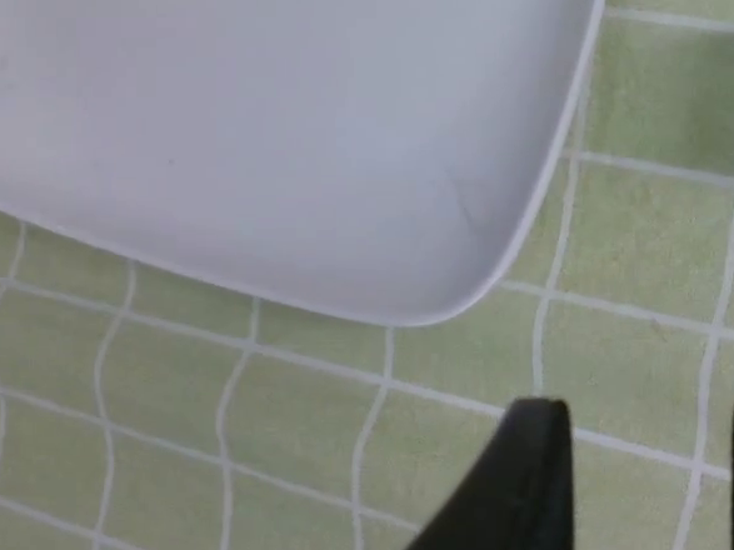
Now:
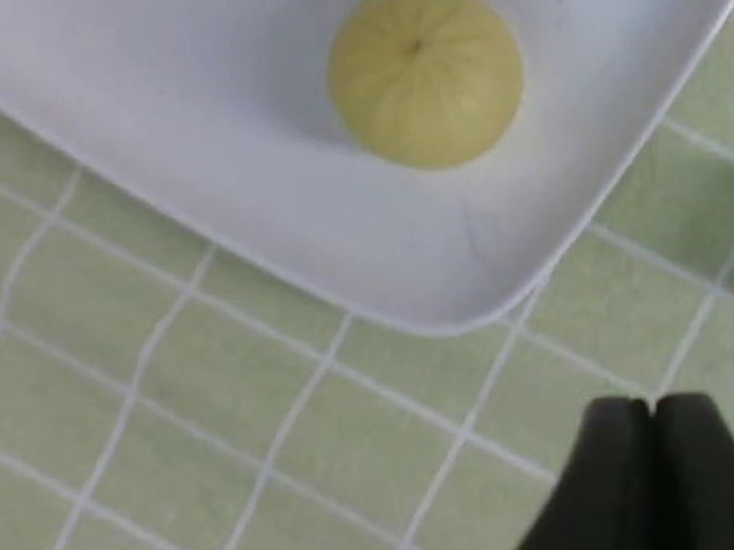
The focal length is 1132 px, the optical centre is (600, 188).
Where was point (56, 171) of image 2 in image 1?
[118, 272]
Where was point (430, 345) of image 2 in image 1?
[471, 337]
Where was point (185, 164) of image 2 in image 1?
[201, 225]
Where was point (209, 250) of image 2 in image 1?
[254, 305]
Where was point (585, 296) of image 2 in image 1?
[606, 237]
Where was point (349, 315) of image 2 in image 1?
[386, 328]
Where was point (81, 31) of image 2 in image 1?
[87, 131]
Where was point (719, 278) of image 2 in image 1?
out of view
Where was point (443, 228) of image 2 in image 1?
[439, 209]
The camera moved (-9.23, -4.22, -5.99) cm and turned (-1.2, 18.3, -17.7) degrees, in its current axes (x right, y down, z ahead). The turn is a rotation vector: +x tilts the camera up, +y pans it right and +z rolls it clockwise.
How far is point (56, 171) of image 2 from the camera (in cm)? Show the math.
In image 1: (118, 272)
Lens distortion: small
Without the rotation = (118, 272) rotated by (1.2, -18.3, 17.7) degrees = (-390, 16)
Shift in x = -390 - 56 = -446 px
Pixels from centre = -390 - 600 = -990 px
Depth = (focal length × move right - pixels from centre × move ahead) / shift = (1132 × (-9.23) - (-990) × (-5.99)) / (-446) = (-10448.36 - 5930.1) / (-446) = -16378.46 / (-446) = 36.7 cm
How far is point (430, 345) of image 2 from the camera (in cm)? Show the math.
In image 1: (471, 337)
Lens distortion: small
Without the rotation = (471, 337) rotated by (1.2, -18.3, 17.7) degrees = (42, 217)
Shift in x = 42 - 430 = -388 px
Pixels from centre = 42 - 600 = -558 px
Depth = (focal length × move right - pixels from centre × move ahead) / shift = (1132 × (-9.23) - (-558) × (-5.99)) / (-388) = (-10448.36 - 3342.42) / (-388) = -13790.78 / (-388) = 35.5 cm
